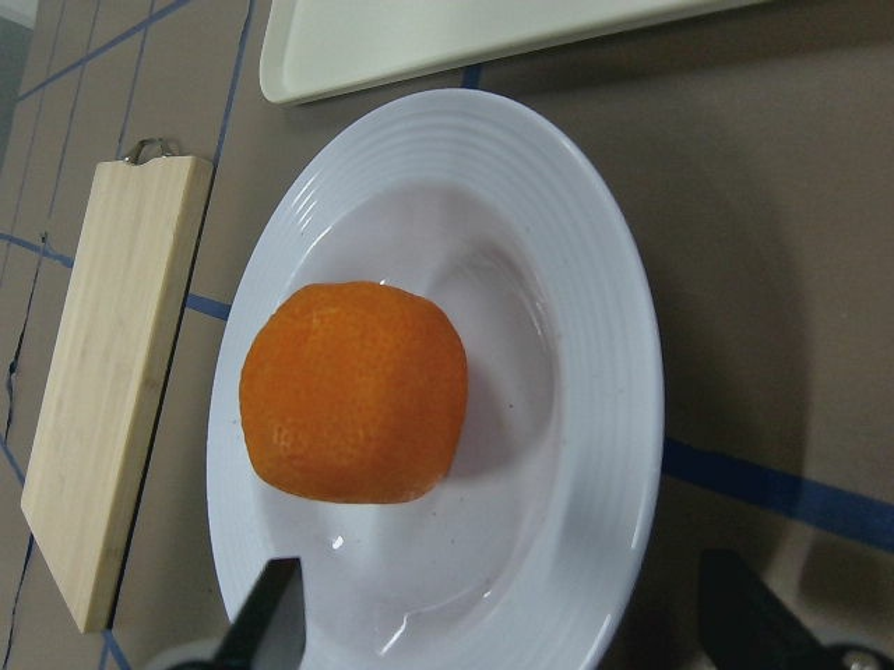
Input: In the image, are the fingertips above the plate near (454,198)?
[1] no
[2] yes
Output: [1]
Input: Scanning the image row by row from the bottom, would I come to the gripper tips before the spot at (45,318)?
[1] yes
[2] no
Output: [1]
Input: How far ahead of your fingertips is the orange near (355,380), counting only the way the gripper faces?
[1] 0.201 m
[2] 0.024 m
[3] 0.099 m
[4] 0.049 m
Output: [2]
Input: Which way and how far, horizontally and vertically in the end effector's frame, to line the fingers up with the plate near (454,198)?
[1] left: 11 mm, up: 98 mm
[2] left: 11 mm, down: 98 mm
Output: [1]
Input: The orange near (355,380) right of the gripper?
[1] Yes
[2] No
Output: [2]
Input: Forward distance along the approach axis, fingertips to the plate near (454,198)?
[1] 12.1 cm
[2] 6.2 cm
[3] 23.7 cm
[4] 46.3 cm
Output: [2]
